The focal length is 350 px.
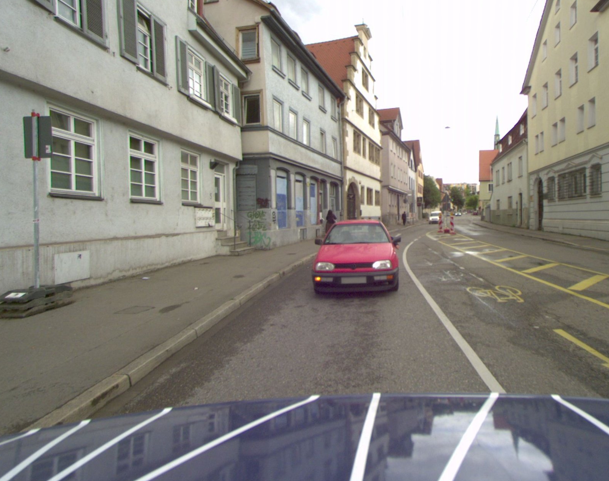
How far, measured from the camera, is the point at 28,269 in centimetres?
675

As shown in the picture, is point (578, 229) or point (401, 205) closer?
point (578, 229)

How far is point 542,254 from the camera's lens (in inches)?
462

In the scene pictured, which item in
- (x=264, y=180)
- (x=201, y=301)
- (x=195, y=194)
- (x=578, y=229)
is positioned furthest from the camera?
(x=578, y=229)

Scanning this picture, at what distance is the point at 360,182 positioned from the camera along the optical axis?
26782mm

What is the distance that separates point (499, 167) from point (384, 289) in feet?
114

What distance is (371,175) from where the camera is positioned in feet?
97.7

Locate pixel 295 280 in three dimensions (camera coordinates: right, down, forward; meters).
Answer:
(-0.12, 1.03, 9.43)

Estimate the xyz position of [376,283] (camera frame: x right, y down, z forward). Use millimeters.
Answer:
(1390, 801, 6397)

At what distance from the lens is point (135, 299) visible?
752 centimetres

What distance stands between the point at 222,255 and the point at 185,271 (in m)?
2.46

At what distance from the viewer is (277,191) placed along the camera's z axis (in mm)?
15549

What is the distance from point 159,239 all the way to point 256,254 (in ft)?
15.9

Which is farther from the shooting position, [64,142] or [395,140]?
[395,140]

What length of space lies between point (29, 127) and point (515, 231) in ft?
84.3

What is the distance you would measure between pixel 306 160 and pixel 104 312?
13138mm

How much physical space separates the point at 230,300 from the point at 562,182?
824 inches

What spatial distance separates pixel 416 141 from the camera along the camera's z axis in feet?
192

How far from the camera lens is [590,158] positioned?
1477 cm

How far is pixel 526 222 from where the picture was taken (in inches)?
989

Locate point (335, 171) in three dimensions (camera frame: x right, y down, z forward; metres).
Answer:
(2.19, -4.49, 22.42)

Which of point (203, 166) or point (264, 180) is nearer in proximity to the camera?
point (203, 166)

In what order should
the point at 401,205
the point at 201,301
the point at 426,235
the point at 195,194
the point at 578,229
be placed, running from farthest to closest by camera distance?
the point at 401,205, the point at 426,235, the point at 578,229, the point at 195,194, the point at 201,301
